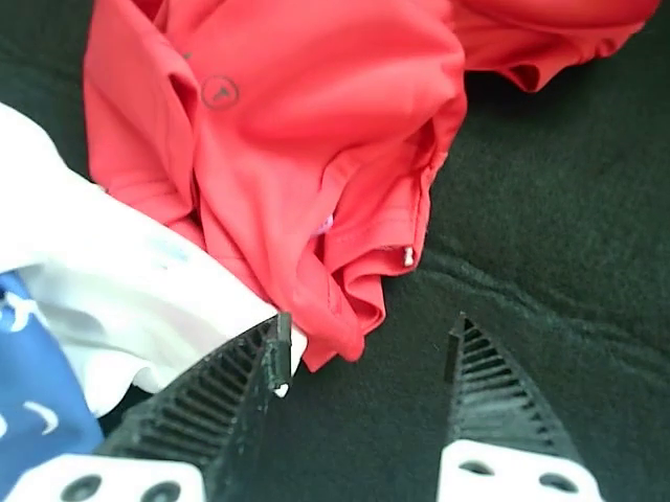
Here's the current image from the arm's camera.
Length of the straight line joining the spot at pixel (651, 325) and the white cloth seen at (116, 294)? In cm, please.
19.0 centimeters.
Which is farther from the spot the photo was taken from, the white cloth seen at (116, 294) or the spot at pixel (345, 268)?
The spot at pixel (345, 268).
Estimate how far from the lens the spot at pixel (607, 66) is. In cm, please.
20.8 centimeters.
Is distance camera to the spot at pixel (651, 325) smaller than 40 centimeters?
Yep.
